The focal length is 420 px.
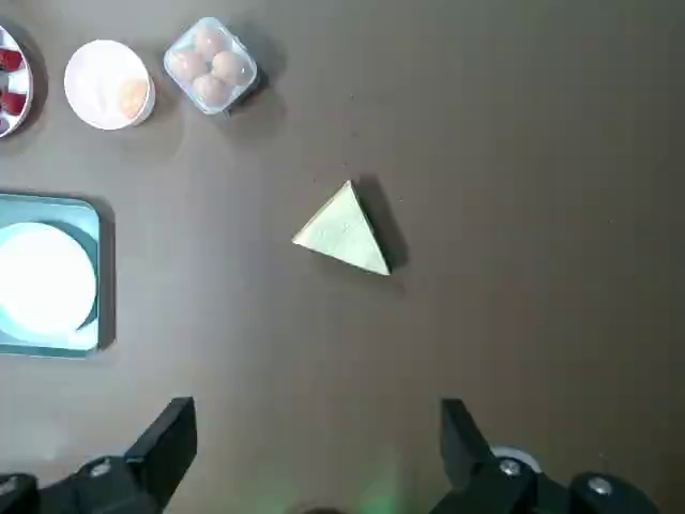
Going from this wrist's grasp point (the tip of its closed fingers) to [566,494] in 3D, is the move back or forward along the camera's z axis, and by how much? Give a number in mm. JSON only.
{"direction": "back", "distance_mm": 61}

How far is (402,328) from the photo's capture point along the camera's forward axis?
0.649 metres

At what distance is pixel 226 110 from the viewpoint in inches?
24.04

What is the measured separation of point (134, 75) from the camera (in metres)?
0.589

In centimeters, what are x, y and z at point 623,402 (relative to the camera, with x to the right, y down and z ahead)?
(44.6, 22.9, 65.6)

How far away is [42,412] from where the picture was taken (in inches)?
26.52

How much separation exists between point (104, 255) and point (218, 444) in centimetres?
35.5

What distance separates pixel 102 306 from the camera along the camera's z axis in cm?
64.8

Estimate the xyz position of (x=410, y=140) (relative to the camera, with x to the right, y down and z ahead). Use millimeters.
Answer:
(99, -175, 615)

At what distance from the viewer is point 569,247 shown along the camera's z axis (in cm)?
62.9

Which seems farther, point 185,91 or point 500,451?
point 500,451

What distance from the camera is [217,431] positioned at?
0.674 m

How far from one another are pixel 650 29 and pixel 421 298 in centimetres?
50.5

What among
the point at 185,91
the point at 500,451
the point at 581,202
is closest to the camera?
the point at 185,91

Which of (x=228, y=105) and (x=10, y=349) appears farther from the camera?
(x=10, y=349)

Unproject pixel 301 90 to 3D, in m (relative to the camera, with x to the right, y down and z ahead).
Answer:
(-0.063, -0.248, 0.609)

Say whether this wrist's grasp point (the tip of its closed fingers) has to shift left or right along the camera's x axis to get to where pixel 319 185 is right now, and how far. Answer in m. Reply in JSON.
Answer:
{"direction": "left", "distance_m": 0.028}

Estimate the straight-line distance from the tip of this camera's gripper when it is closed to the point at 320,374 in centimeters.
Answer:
52.1

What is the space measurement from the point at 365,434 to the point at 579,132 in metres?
0.570

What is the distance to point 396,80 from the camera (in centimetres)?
60.5

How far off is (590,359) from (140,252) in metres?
0.723

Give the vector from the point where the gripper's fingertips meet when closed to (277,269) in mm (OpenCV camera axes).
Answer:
(-94, -38, 487)

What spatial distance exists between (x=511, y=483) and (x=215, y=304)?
60.8 centimetres

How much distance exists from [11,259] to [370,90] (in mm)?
592

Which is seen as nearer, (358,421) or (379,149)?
(379,149)

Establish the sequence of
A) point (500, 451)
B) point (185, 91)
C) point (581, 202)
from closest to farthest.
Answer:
point (185, 91), point (581, 202), point (500, 451)

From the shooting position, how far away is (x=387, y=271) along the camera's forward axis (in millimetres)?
596
